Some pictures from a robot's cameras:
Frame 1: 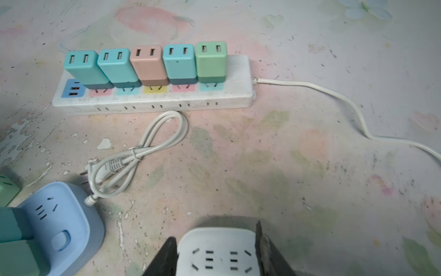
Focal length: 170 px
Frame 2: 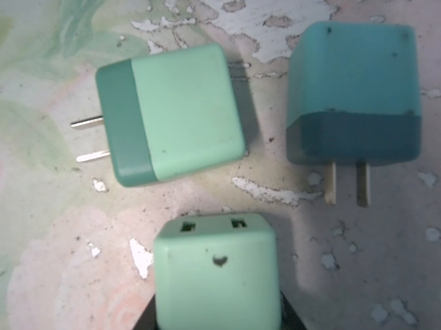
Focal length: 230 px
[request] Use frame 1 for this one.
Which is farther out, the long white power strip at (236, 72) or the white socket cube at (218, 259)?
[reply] The long white power strip.
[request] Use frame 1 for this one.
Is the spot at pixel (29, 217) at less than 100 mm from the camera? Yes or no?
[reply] No.
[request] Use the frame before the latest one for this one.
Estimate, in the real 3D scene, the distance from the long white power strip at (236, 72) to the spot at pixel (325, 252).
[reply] ~251 mm
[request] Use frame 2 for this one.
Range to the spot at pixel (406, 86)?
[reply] Around 80 mm.
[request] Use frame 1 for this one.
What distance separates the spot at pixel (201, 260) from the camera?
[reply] I'd say 172 mm.
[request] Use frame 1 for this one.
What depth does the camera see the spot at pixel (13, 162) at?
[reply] Looks like 249 mm.
